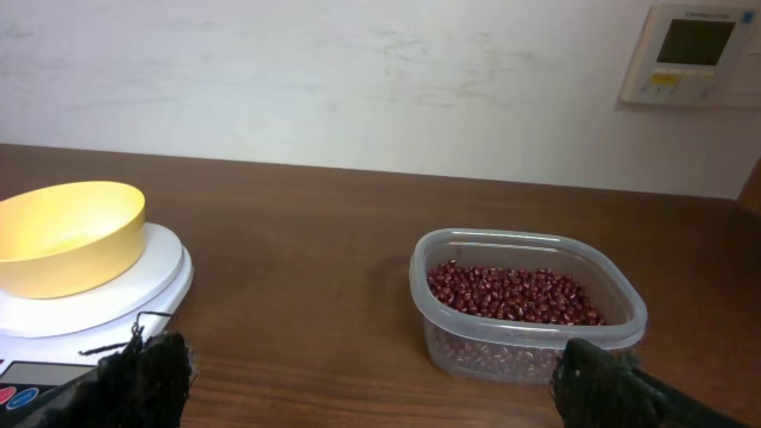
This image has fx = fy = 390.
- Taking the bowl @ 484,348 as the fixed target, in which direction, right or left, must the scale @ 51,327 travel within the frame?
= right
- With the gripper fingers opening to 20 cm, is the bowl @ 484,348 too wide to fit between them? True or false?
= false
